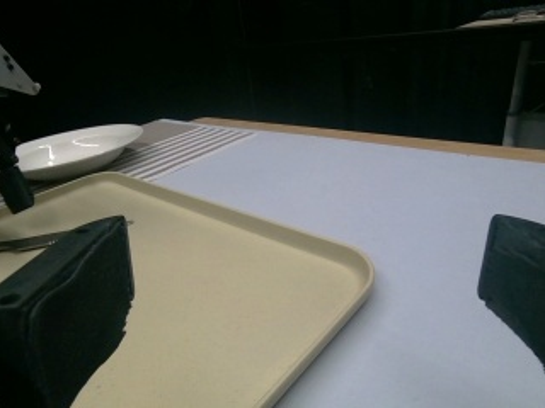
Could you tell me how far apart pixel x=89, y=364 and the plate at pixel x=72, y=148 really are?

about 59.2cm

Say the depth of the plate at pixel x=72, y=148.

about 58.1cm

Work out how far pixel x=276, y=150 is from the camera's viewpoint.

about 49.9cm

